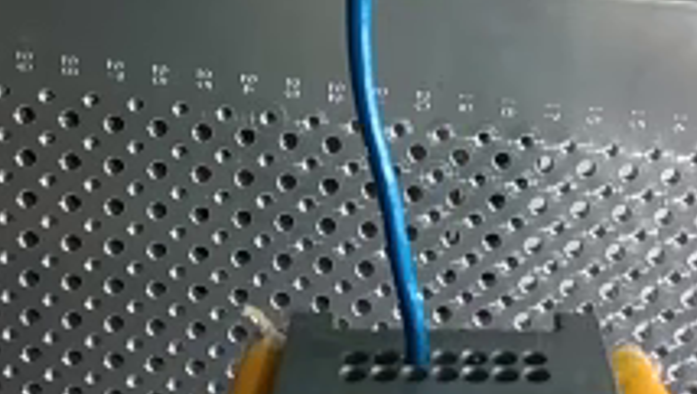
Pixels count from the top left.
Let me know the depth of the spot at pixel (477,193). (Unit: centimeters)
46.0
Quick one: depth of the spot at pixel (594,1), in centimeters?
43.1
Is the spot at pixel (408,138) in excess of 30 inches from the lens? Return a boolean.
false
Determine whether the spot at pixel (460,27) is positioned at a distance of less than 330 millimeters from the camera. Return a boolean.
false
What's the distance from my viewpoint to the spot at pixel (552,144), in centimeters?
45.1
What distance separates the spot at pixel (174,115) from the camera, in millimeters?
461
